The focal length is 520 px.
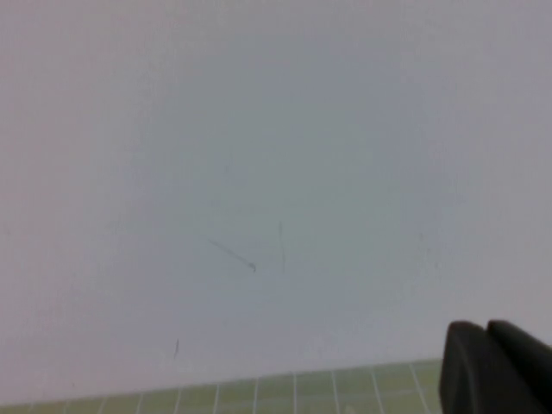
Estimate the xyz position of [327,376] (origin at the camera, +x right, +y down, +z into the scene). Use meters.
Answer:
(0.069, 0.194, 0.620)

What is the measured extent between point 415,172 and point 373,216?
6.1 centimetres

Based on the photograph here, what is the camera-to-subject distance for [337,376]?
2.028ft

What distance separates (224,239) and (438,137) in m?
0.242

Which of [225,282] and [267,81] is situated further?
[225,282]

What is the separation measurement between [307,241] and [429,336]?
7.40 inches

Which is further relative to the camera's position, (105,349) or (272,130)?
(105,349)

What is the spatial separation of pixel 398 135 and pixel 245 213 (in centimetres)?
17.4

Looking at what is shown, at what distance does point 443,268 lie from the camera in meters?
0.570

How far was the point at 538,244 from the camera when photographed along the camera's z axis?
55.9cm

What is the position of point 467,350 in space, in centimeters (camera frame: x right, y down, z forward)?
(3.7, 2.6, 9.8)

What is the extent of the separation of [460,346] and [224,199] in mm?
450

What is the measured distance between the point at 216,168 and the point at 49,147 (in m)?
0.169

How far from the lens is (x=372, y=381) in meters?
0.603

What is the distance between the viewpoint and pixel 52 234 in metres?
0.563

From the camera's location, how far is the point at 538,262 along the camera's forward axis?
56.7cm

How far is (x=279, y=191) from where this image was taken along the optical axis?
538 millimetres

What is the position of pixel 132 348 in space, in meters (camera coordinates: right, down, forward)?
(-0.161, 0.160, 0.616)

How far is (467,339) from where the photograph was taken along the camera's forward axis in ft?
0.336

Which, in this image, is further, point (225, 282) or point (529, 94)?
point (225, 282)

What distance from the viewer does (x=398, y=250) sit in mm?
562
